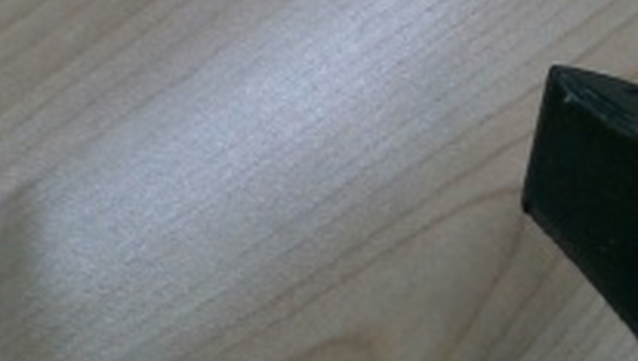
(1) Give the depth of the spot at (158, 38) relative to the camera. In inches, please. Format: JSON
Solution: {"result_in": 5.0}
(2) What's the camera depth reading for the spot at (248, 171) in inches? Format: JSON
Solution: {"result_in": 4.8}
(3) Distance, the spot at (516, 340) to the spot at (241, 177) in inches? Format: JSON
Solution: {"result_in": 2.1}
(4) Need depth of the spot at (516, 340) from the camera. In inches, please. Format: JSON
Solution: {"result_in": 4.8}
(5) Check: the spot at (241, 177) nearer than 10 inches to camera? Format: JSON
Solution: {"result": true}
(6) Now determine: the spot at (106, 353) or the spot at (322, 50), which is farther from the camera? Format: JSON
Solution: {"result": "spot at (322, 50)"}
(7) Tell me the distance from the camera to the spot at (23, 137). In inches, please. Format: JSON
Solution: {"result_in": 4.5}
